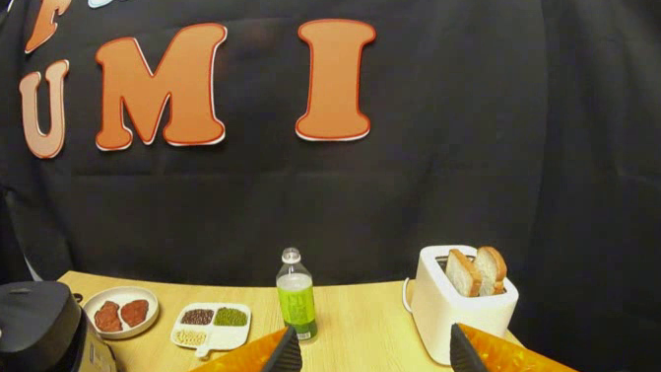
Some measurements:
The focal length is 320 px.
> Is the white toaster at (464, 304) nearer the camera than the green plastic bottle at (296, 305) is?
yes
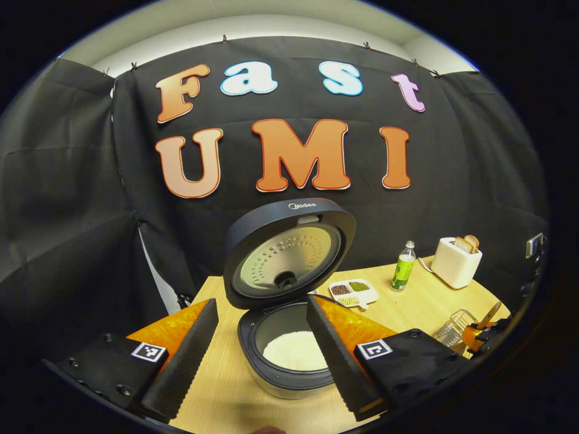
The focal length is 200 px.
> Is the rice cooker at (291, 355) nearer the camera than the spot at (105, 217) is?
yes
